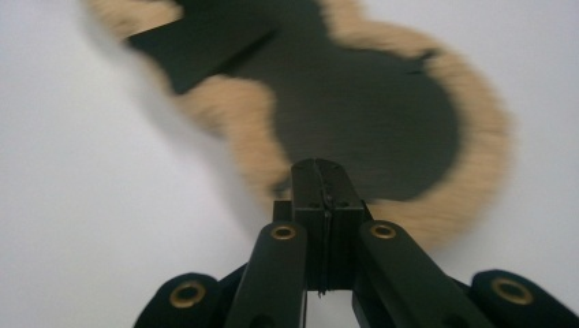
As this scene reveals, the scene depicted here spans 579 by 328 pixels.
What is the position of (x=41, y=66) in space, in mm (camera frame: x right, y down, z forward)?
(-157, -62, 187)

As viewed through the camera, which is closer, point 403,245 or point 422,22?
point 403,245

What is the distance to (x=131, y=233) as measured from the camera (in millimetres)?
139

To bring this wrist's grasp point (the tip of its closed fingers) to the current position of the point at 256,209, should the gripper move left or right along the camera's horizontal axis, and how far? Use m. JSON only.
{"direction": "left", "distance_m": 0.024}

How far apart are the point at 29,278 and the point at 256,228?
101mm

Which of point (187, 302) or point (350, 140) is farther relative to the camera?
point (350, 140)

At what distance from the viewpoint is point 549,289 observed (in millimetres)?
130

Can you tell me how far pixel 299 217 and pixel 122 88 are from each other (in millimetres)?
158

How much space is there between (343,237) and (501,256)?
106mm

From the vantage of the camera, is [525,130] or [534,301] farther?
[525,130]

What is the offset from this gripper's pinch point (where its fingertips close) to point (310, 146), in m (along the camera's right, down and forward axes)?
(0.002, -0.015, 0.038)

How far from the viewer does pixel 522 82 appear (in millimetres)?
186

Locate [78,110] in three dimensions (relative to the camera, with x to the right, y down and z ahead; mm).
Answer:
(-123, -31, 172)

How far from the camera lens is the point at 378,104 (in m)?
0.17

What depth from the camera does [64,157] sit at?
15.7cm

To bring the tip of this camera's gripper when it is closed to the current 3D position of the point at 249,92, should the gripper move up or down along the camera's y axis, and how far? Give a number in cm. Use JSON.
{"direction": "up", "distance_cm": 4.7}

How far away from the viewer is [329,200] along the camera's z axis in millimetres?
79

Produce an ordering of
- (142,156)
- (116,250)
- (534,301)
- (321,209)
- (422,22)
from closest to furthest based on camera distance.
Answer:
(534,301) → (321,209) → (116,250) → (142,156) → (422,22)

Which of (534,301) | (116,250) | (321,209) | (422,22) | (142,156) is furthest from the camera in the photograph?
(422,22)

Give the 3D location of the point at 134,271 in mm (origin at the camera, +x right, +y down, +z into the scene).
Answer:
(-69, 48, 131)

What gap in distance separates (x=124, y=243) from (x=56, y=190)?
0.05 meters

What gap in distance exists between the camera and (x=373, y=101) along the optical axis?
0.17 meters

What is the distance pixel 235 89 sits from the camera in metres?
0.17

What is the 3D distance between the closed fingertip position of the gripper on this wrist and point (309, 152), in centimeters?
3.7

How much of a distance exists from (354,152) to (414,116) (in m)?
0.04

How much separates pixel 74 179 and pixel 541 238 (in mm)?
232

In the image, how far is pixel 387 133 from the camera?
15.6cm
